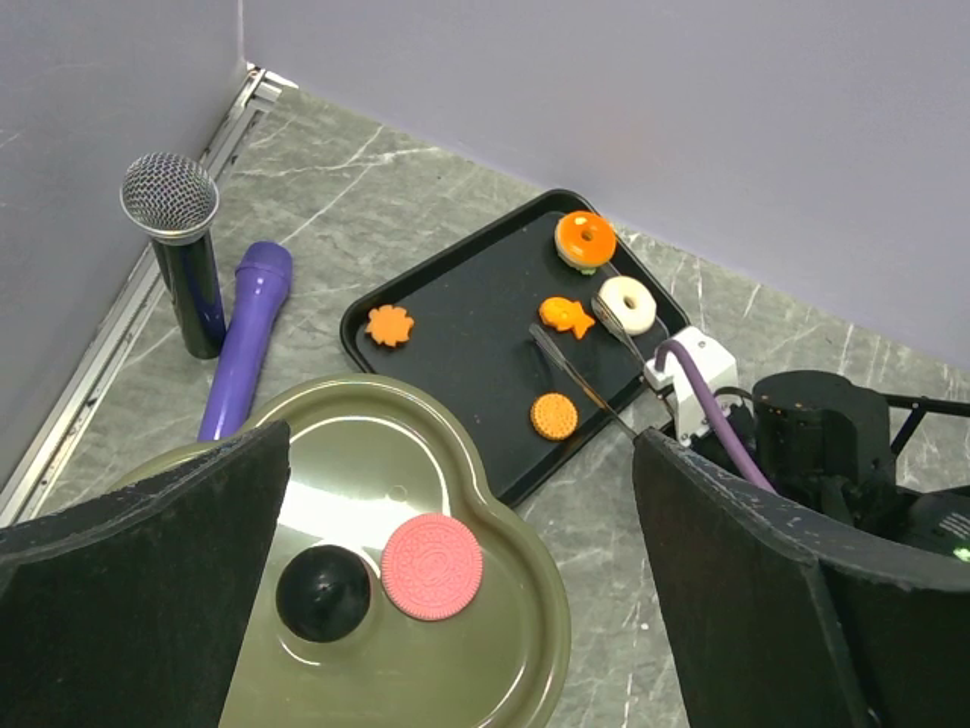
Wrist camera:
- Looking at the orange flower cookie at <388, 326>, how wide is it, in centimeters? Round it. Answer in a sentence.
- The real-world width of the orange flower cookie at <388, 326> is close to 4 cm.
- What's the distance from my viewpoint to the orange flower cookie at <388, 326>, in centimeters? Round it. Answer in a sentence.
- The orange flower cookie at <388, 326> lies at roughly 57 cm from the camera.
